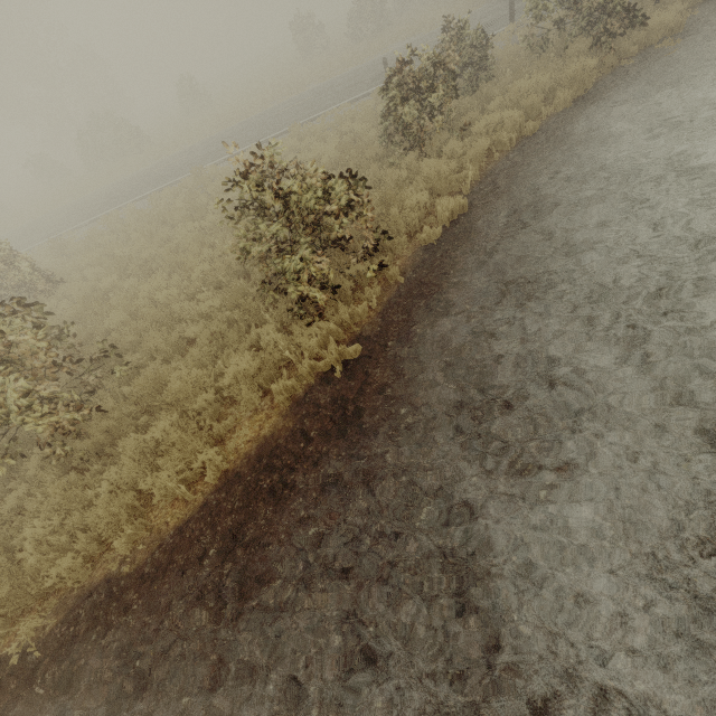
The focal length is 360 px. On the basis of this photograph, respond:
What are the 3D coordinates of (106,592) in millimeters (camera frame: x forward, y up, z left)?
(4266, -2793, 2993)

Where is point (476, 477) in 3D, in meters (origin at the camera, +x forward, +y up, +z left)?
(3.77, -1.25, -1.24)

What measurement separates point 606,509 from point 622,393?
132 cm

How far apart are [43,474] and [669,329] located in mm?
8799

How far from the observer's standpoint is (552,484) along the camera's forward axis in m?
3.49

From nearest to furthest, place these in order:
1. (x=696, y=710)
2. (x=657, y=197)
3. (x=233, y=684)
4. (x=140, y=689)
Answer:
(x=696, y=710) → (x=233, y=684) → (x=140, y=689) → (x=657, y=197)

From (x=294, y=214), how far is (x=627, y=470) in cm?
534

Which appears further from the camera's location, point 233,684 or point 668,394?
point 668,394

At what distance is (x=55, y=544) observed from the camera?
4621mm

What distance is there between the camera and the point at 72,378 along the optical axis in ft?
23.0

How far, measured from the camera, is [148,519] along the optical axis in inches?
187

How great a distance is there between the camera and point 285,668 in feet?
10.6

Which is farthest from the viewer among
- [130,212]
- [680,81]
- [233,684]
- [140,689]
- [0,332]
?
[130,212]

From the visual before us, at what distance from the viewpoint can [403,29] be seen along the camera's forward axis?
22.2 m

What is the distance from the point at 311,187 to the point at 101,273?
9.33 metres

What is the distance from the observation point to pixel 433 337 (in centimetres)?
523

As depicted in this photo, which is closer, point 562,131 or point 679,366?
point 679,366

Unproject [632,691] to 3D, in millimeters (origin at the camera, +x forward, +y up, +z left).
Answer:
(2512, -2343, -1927)

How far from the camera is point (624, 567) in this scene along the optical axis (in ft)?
9.66

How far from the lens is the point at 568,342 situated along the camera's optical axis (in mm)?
4465

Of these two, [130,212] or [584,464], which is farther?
[130,212]
